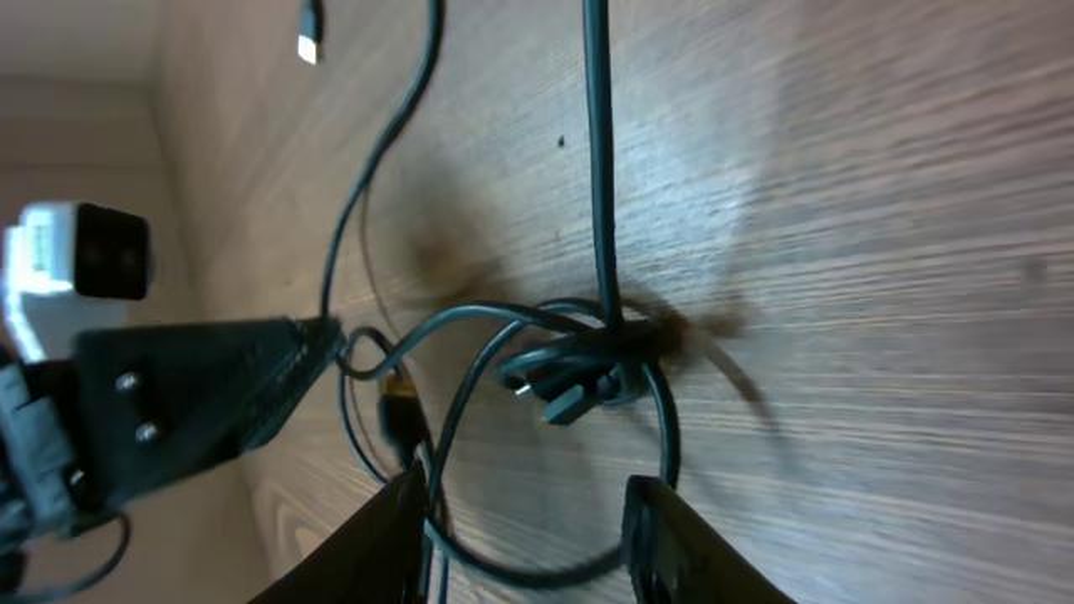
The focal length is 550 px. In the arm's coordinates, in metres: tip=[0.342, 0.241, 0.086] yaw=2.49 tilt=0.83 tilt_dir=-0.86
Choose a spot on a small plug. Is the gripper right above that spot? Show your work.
Small plug: at (314, 32)
Spot straight below the gripper: (772, 360)
Offset right in the image ≈ -0.287 m
Offset up in the image ≈ 0.127 m
Image right, in the arm's axes = (cos(yaw), sin(yaw)) = (cos(2.49), sin(2.49)) = (-0.795, 0.606)
Image up, in the arm's axes = (-sin(yaw), cos(yaw)) = (-0.606, -0.795)
Move = offset right * image right + offset up * image up = -0.287 * (-0.795, 0.606) + 0.127 * (-0.606, -0.795) = (0.151, -0.275) m
New position = tip + move = (0.342, 0.241) + (0.151, -0.275) = (0.493, -0.034) m
Distance to move = sqrt(0.151^2 + (-0.275)^2) = 0.314 m
Lined up (within 0.02 m)? 0.314 >= 0.02, so no
